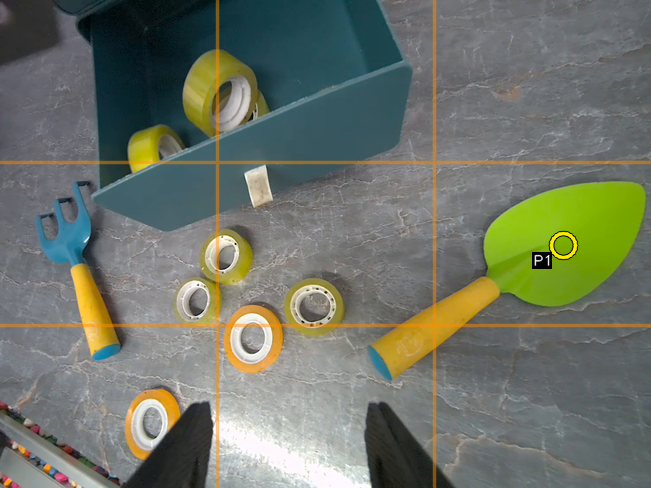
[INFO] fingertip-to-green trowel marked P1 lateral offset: 201 millimeters to the right
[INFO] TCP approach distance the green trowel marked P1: 132 millimeters
